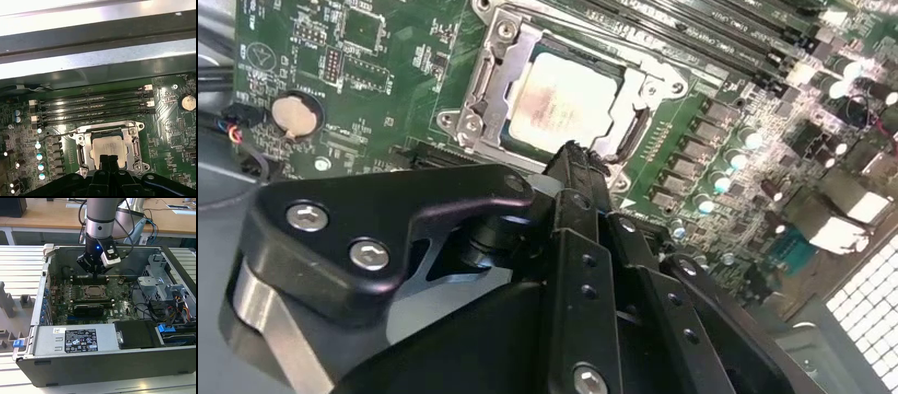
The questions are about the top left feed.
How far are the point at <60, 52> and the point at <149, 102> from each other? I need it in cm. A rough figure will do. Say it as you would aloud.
sixteen centimetres
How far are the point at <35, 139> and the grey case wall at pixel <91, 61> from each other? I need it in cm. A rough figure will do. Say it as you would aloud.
eighteen centimetres
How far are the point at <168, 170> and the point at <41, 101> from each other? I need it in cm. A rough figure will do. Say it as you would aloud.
nineteen centimetres
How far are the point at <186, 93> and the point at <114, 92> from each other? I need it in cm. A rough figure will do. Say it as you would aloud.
nine centimetres
